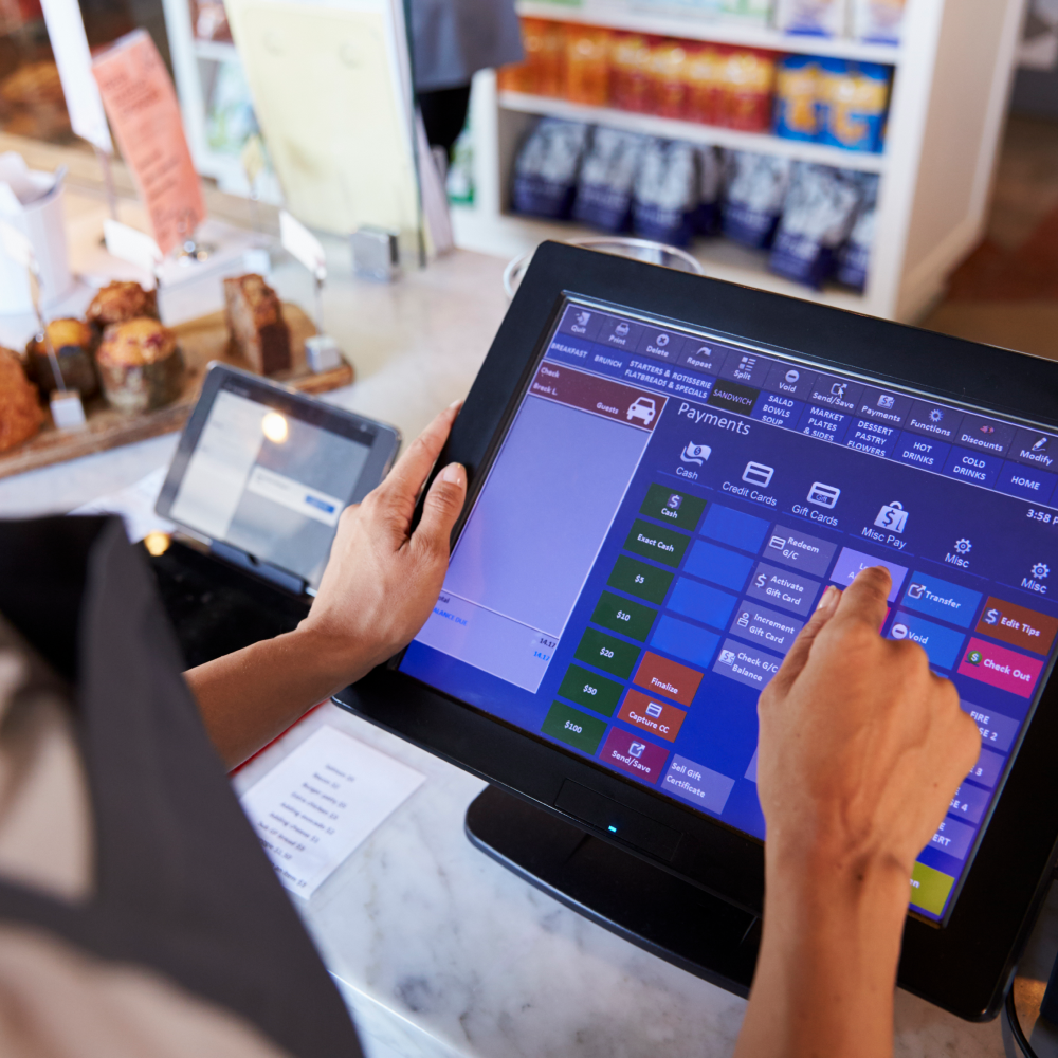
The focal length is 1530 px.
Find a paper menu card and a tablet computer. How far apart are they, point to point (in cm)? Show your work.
Paper menu card: at (151, 135), depth ~ 152.8 cm
Tablet computer: at (272, 474), depth ~ 120.6 cm
Difference in the image plane ~ 39.1 cm
Depth difference = 152.8 - 120.6 = 32.2 cm
Total distance = sqrt(difference in the image plane**2 + depth difference**2) = sqrt(39.1**2 + 32.2**2) = 50.7 cm
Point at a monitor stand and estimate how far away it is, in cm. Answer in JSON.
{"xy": [618, 890], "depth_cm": 100.3}
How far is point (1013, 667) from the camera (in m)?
0.910
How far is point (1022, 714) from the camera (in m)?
0.907
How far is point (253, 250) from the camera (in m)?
1.678
